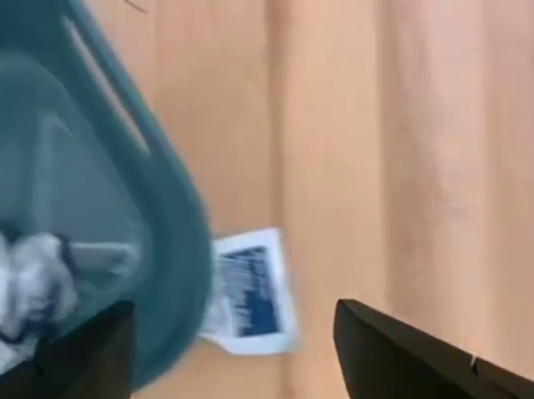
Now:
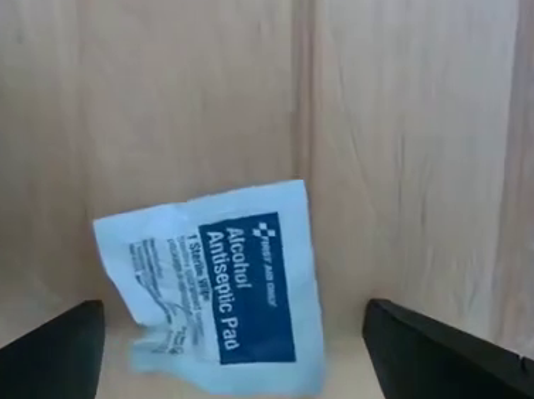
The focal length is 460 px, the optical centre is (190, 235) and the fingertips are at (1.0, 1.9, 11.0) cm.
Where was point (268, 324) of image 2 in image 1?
[262, 311]
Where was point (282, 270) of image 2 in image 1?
[268, 279]
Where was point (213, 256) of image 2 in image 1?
[230, 271]
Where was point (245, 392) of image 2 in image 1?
[250, 354]
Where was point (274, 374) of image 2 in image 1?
[266, 341]
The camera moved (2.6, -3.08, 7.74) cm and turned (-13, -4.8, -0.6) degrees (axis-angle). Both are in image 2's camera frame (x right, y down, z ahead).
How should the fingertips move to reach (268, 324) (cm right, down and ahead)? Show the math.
In image 1: (262, 311)
Lens distortion: small
Corrected for the turn = (262, 311) rotated by (13, 4.8, 0.6) degrees = (301, 207)
Disparity in y = 207 - 324 = -117 px
Pixels from centre = 207 - 235 = -28 px
Depth = (focal length · move down - pixels from centre · move ahead) / disparity = (460 · (-3.08) - (-28) · 7.74) / (-117) = (-1416.8 - (-216.72)) / (-117) = -1200.08 / (-117) = 10.3 cm
Right of the camera = (x - centre x) · depth / focal length = (268 - 190) · 10.3 / 460 = 1.7 cm
Down from the camera = (y - centre y) · depth / focal length = (324 - 235) · 10.3 / 460 = 2.0 cm
From the fingertips = (right, down, depth) - fingertips = (1.7, 2.0, 10.3) - (1.0, 1.9, 11.0) = (0.7, 0.1, -0.7) cm
Between the fingers? yes
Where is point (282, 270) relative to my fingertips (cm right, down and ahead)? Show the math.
In image 1: (268, 279)
Lens distortion: small
Corrected for the turn = (268, 279) rotated by (13, 4.8, 0.6) degrees = (309, 175)
Disparity in y = 175 - 270 = -95 px
Pixels from centre = 175 - 235 = -60 px
Depth = (focal length · move down - pixels from centre · move ahead) / disparity = (460 · (-3.08) - (-60) · 7.74) / (-95) = (-1416.8 - (-464.4)) / (-95) = -952.4 / (-95) = 10.0 cm
Right of the camera = (x - centre x) · depth / focal length = (282 - 190) · 10.0 / 460 = 2.0 cm
Down from the camera = (y - centre y) · depth / focal length = (270 - 235) · 10.0 / 460 = 0.8 cm
From the fingertips = (right, down, depth) - fingertips = (2.0, 0.8, 10.0) - (1.0, 1.9, 11.0) = (1.0, -1.1, -1.0) cm
Between the fingers? maybe
